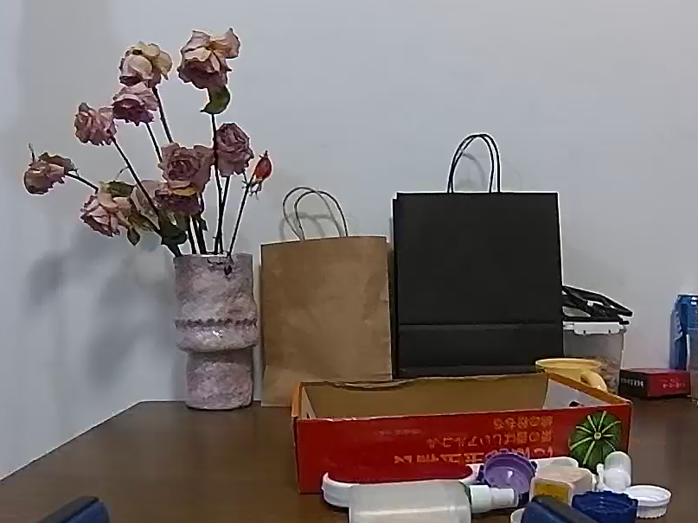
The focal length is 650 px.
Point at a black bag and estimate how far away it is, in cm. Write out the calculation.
Pixel: (476, 263)
Endpoints: (393, 256), (559, 254)
Span in pixels = √((559 − 393)² + (256 − 254)²) = 166 px
Real span ≈ 25.7 cm
Depth = focal length × real span ÷ span in pixels = 650 × 25.7 ÷ 166 = 100.6 cm
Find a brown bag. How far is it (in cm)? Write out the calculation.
Pixel: (327, 329)
Endpoints: (260, 296), (388, 293)
Span in pixels = √((388 − 260)² + (296 − 293)²) = 128 px
Real span ≈ 21.0 cm
Depth = focal length × real span ÷ span in pixels = 650 × 21.0 ÷ 128 = 106.6 cm
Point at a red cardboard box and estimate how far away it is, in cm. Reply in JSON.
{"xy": [418, 427], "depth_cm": 57.6}
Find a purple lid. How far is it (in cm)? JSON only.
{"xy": [504, 469], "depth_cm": 53.8}
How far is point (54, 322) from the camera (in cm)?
113.1
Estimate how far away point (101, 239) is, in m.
1.109
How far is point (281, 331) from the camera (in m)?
1.040
